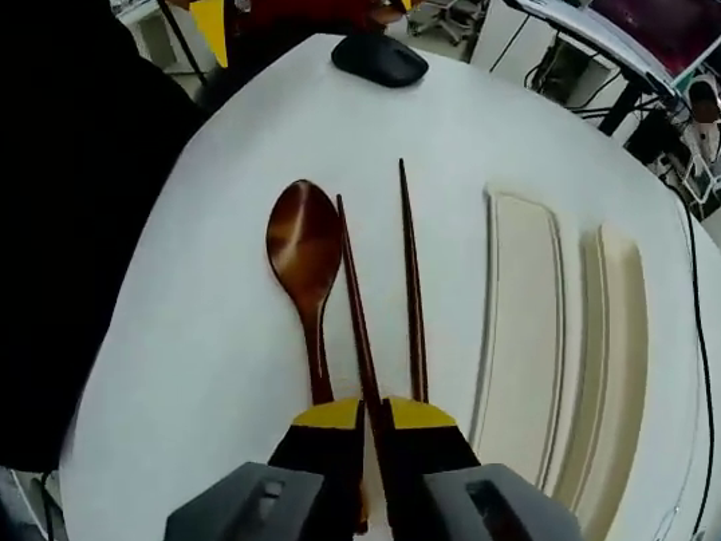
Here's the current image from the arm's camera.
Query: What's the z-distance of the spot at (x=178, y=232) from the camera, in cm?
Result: 15.2
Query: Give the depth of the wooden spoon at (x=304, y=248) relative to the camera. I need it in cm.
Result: 13.6
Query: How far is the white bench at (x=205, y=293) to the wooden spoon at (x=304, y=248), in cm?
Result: 6.2
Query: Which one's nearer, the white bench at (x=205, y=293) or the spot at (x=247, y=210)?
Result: white bench at (x=205, y=293)
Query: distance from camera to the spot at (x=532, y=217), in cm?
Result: 16.5
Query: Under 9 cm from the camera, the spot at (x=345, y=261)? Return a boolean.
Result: false
